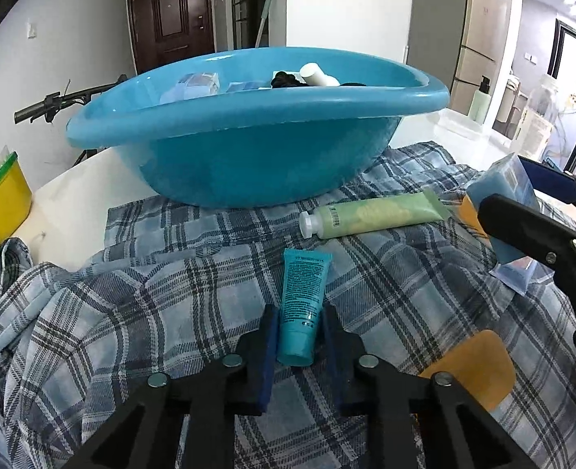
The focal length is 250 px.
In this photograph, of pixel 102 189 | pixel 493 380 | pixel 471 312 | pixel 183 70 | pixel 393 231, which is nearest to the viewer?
pixel 493 380

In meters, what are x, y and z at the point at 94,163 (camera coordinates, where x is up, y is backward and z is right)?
(0.109, -0.277, -0.287)

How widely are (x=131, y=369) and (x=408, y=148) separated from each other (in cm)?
32.9

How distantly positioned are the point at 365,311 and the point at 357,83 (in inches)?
8.56

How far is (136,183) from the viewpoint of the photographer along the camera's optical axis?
0.22 metres

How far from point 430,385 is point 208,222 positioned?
0.540 feet

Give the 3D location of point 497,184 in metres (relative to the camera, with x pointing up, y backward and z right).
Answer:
(0.023, -0.077, 0.089)

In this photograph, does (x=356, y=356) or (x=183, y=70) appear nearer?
(x=356, y=356)

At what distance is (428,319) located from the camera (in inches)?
4.69

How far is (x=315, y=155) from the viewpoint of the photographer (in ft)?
0.43

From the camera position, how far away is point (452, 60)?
1.03 m

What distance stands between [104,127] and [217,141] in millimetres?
57

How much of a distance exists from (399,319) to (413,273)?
3.1 centimetres

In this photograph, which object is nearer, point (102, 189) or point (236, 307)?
point (236, 307)

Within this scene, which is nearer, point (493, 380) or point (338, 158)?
point (493, 380)

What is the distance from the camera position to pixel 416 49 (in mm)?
1237

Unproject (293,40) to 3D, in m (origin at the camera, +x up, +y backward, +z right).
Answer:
(1.114, -1.122, 0.017)

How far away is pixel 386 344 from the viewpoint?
0.12 m

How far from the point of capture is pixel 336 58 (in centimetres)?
28.4

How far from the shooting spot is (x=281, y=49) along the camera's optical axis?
0.990 ft

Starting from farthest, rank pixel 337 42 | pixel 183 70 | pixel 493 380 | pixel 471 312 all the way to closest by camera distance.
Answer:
pixel 337 42 > pixel 183 70 > pixel 471 312 > pixel 493 380

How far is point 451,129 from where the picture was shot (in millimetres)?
333

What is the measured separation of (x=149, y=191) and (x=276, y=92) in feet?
0.58
